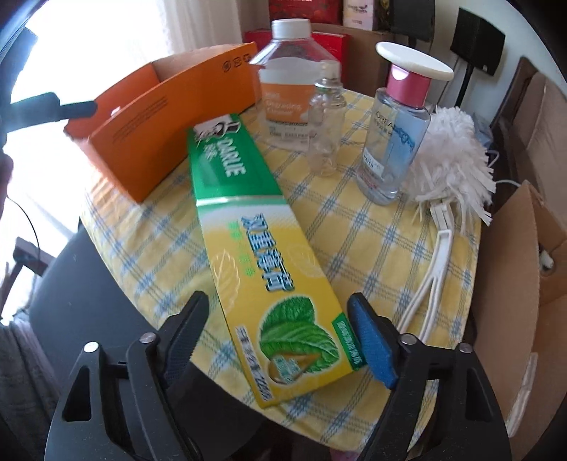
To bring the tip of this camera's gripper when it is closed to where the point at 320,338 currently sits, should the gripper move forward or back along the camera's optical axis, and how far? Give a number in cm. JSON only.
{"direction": "back", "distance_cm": 3.2}

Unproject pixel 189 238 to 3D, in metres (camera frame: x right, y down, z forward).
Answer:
(-0.070, 0.003, 0.165)

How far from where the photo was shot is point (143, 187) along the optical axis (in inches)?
7.33

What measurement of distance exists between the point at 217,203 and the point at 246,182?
2.5 cm

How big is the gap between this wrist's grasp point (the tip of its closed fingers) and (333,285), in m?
0.038

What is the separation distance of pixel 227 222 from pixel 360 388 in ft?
0.445

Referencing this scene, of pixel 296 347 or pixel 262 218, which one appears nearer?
pixel 296 347

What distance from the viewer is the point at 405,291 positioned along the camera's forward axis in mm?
133

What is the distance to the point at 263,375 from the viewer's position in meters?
0.088

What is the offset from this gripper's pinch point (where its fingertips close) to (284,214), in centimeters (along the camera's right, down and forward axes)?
(0.3, -4.9, 0.3)

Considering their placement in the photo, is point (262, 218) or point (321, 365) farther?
point (262, 218)

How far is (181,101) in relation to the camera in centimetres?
16.9

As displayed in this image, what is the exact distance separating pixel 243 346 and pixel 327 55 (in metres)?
0.203

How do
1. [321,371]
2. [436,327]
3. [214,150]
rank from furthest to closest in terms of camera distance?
[214,150] → [436,327] → [321,371]

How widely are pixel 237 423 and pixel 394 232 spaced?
0.186m

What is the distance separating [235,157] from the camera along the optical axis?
6.25 inches

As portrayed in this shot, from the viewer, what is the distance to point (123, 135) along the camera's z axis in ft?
0.458

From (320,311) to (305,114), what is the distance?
161mm

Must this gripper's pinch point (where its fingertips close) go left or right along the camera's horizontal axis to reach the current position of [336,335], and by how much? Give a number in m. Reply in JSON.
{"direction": "right", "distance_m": 0.028}

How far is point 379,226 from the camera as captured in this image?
0.161m

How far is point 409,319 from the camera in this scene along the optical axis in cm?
12.2

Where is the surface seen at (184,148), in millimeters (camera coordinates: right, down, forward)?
(-99, -93, 206)

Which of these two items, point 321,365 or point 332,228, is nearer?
point 321,365

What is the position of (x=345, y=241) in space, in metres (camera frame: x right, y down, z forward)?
(0.050, 0.004, 0.157)

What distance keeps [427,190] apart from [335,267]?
4.03 inches

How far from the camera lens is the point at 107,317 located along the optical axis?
14.5cm

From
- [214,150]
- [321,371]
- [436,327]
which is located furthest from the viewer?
[214,150]
